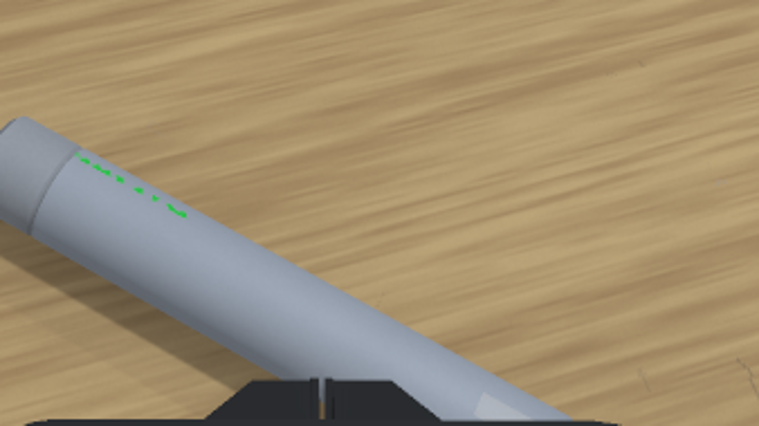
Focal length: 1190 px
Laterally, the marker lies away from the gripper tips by 1.6cm to the left.
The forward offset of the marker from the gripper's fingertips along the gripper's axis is 3.9cm.
